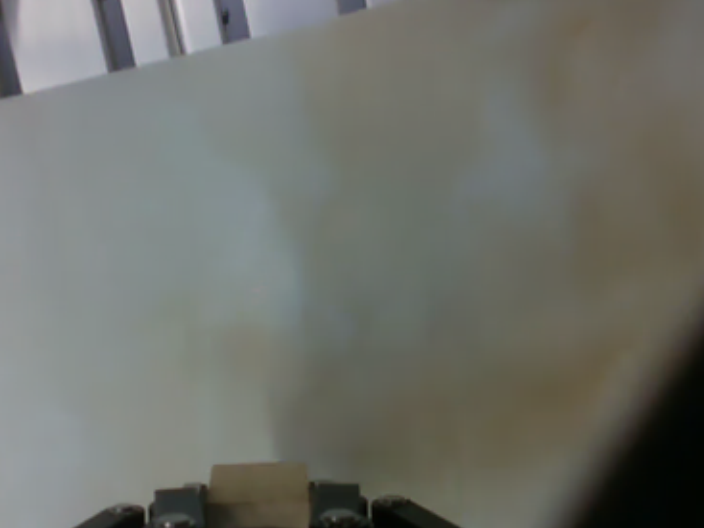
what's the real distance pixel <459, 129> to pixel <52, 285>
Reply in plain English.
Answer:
Roughly 14.8cm.
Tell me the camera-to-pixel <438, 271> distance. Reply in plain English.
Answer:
Looks like 29.7cm.
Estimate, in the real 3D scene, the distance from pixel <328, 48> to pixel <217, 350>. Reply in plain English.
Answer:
approx 10.9cm
